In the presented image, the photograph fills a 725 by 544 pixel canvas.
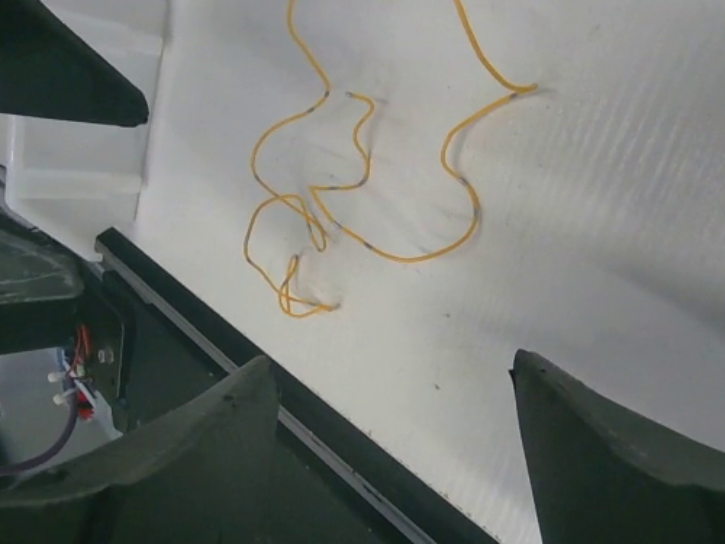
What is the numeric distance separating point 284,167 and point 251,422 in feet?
0.570

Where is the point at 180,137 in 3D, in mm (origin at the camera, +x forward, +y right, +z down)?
(347, -108, -80)

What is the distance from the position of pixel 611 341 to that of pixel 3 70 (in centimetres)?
22.5

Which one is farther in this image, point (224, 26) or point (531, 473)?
point (224, 26)

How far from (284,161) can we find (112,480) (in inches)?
8.57

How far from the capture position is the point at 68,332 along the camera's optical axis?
0.460 m

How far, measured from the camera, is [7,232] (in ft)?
0.464

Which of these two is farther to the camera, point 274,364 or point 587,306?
point 274,364

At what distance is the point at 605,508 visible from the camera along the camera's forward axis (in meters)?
0.083

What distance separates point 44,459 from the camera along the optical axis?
45.0cm

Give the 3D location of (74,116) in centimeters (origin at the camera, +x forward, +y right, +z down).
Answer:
(22.3, -10.8, -5.8)

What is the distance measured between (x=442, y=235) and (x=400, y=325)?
42mm

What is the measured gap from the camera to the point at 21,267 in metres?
0.147

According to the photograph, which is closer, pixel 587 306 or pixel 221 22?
pixel 587 306

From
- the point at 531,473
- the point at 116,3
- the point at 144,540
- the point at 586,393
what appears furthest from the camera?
the point at 116,3

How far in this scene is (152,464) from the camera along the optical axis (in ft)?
0.264

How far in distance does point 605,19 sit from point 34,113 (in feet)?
0.667

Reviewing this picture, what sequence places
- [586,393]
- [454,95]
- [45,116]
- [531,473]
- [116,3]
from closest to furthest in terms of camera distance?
[586,393] < [531,473] < [454,95] < [45,116] < [116,3]

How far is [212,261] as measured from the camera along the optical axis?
331 mm

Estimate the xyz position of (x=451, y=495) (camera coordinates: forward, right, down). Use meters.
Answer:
(0.213, 0.035, 0.086)

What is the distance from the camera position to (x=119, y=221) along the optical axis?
39.2 centimetres

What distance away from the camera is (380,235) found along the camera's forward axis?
0.232m
